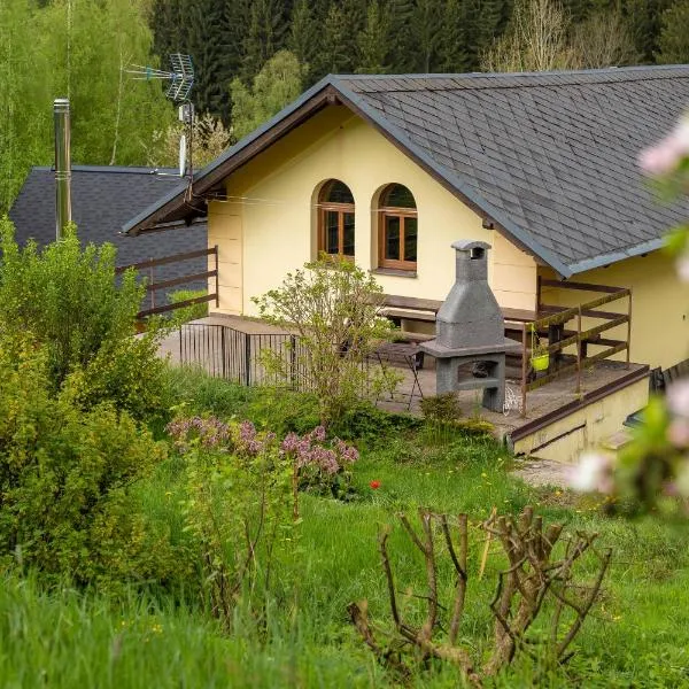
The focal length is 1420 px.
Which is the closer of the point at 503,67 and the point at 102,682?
the point at 102,682

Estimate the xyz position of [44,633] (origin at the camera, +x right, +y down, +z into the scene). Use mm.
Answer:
(-994, 956, 4707)

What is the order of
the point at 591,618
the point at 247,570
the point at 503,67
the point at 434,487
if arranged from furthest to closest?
the point at 503,67 > the point at 434,487 > the point at 591,618 > the point at 247,570

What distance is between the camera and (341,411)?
1470 centimetres

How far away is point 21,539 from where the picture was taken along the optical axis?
298 inches

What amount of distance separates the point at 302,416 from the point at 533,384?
2927 millimetres

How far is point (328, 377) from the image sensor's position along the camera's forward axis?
14.5 m

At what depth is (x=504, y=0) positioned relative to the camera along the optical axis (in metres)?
66.4

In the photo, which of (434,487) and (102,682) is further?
(434,487)

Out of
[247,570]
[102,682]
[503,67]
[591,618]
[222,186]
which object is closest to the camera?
[102,682]

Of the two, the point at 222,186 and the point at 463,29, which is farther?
the point at 463,29

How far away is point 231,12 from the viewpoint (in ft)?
229

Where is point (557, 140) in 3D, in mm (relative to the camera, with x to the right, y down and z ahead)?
(2916, -2790, 19469)

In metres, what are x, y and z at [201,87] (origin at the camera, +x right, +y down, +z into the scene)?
(-6.84, -12.28, 68.06)

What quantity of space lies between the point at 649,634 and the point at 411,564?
6.15 feet

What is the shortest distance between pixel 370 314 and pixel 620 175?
248 inches

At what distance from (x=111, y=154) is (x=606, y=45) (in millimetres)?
21507

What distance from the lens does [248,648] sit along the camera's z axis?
185 inches

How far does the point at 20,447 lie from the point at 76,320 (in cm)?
609

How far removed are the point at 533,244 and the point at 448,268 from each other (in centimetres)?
218

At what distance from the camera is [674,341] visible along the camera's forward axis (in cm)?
1962

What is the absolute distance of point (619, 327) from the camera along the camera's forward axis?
1852 cm

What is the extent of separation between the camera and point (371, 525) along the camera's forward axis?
34.0 ft
